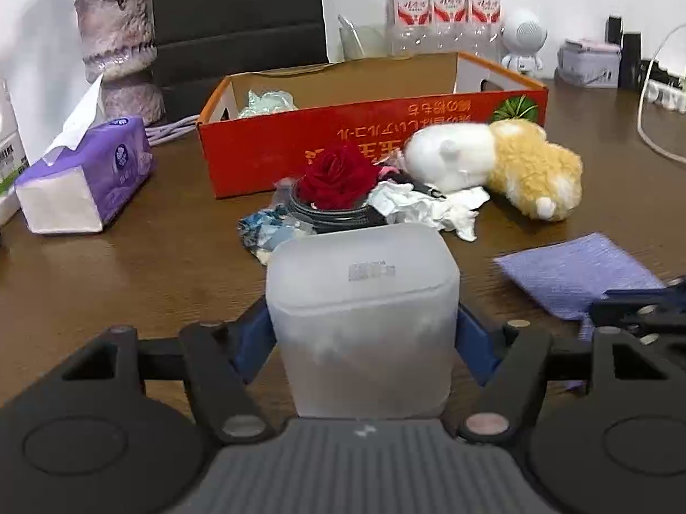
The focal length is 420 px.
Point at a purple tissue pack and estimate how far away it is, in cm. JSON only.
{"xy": [85, 185], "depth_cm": 29.2}
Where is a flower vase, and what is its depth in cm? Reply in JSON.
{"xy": [116, 47], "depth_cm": 51.1}
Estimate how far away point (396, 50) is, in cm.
64.2
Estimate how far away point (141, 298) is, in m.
0.242
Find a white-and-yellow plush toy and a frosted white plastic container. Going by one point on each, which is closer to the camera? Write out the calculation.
White-and-yellow plush toy: at (502, 163), depth ~ 29.3 cm
Frosted white plastic container: at (363, 313), depth ~ 11.4 cm
Compare the depths: 11.4 < 29.3
Answer: frosted white plastic container
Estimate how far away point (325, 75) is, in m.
0.533
